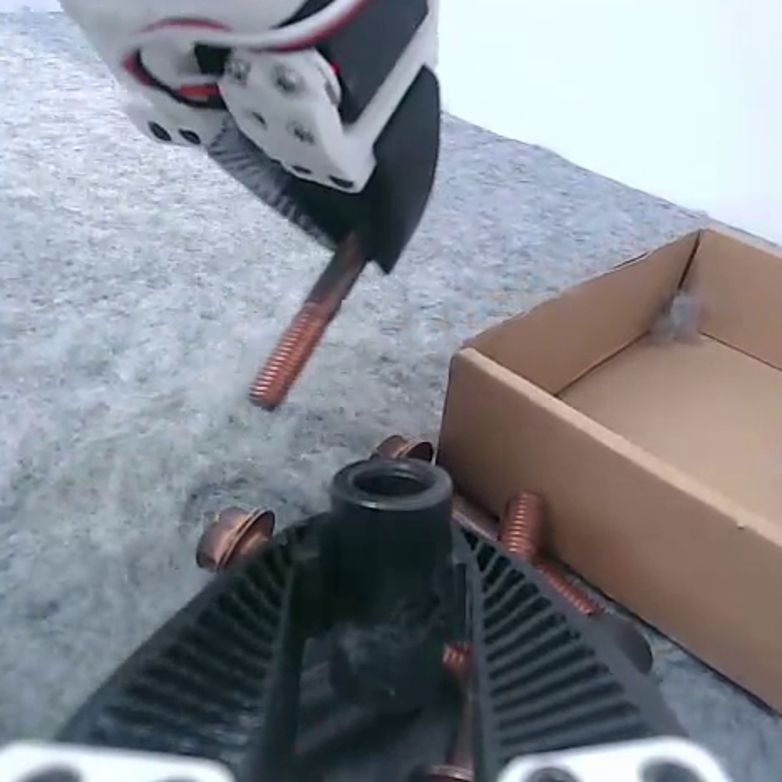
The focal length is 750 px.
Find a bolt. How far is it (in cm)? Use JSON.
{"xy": [238, 531], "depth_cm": 16.4}
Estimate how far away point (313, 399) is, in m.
0.228
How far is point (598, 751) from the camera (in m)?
0.071
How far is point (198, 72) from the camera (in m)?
0.132
